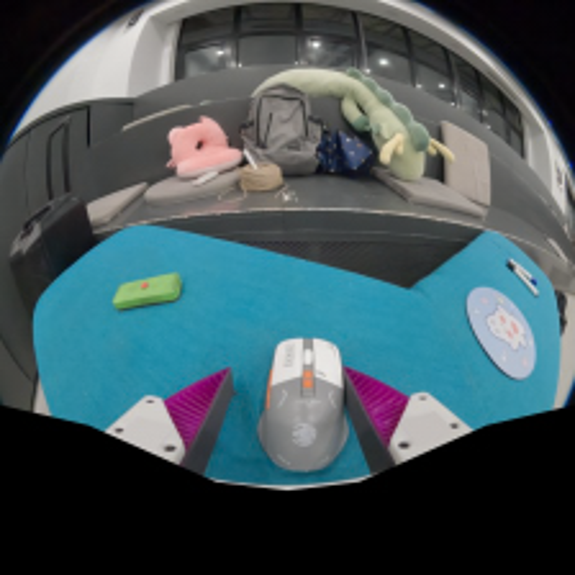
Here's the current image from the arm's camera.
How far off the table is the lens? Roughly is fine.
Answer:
The camera is at 19 cm.
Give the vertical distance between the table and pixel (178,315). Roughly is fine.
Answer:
Its height is 0 cm.
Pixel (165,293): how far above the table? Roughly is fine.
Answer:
It's 2 cm up.
